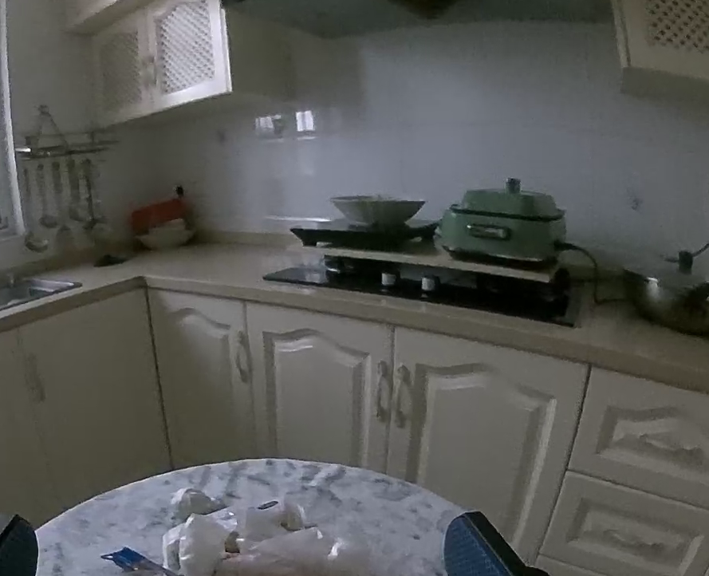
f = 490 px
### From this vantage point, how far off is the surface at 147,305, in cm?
Estimated at 139.4 centimeters.

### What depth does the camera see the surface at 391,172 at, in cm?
I'd estimate 154.6 centimeters.

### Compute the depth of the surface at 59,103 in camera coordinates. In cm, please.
I'd say 159.8 centimeters.

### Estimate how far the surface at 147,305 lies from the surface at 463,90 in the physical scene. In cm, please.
Just about 115.9 centimeters.

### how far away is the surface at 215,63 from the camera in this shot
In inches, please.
The depth is 55.3 inches.

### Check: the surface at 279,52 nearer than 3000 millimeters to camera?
Yes

